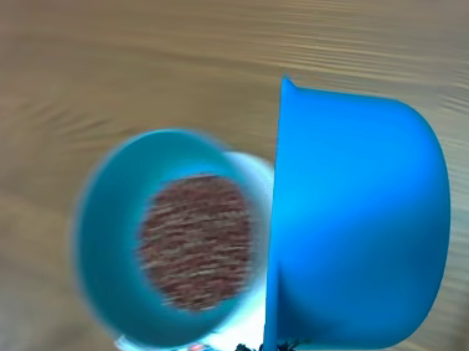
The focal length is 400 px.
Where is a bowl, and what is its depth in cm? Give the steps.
Position in the image: (173, 154)
Opposite edges: (83, 292), (253, 182)
Size in the image = sqrt((253 - 83)^2 + (292 - 182)^2) = 202 px
Physical size: about 16.5 cm
Distance from the camera = focal length * physical size / size in the image = 400 * 16.5 / 202 = 32.7 cm
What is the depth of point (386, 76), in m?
0.36
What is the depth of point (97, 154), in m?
0.46
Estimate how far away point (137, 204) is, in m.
0.37
